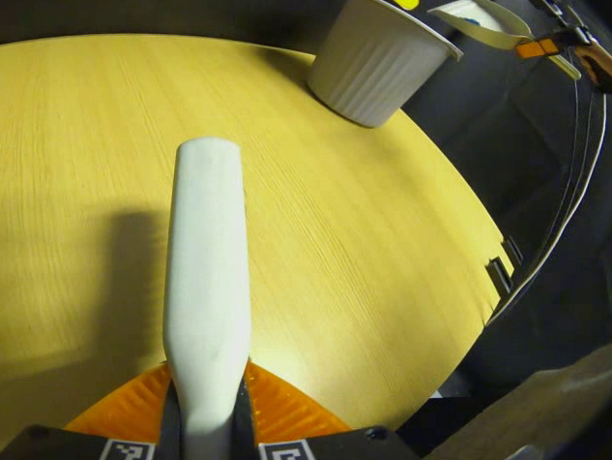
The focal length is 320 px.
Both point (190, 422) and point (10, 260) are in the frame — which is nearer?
point (190, 422)

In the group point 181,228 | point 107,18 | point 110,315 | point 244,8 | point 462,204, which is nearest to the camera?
point 181,228

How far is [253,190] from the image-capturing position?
0.294 meters

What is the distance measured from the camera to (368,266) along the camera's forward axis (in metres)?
0.330

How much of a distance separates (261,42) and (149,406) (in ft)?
2.164

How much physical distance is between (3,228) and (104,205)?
0.278 ft

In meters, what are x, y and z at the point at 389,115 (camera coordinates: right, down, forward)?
(0.163, -0.223, 0.512)

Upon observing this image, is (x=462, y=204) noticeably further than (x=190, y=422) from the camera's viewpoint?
Yes

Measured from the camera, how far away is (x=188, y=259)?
0.118m

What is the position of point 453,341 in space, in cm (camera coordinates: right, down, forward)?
(21.4, 16.3, 36.4)

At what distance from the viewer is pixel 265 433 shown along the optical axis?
8.6cm

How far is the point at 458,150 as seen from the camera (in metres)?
0.784

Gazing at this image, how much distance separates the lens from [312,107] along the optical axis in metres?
0.467

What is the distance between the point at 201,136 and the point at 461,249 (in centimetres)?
45.8

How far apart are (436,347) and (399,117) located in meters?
0.576

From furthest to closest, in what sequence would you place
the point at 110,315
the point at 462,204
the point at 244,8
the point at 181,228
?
the point at 462,204, the point at 244,8, the point at 110,315, the point at 181,228

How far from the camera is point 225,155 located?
0.151m

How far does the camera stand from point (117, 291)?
6.87 inches

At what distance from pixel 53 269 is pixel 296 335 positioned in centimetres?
19.3

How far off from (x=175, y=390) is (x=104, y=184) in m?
0.192

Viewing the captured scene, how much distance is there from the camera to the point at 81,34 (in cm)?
28.6

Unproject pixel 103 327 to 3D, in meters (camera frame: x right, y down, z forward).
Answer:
(-0.124, 0.074, 0.157)

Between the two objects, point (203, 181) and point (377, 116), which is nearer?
point (203, 181)
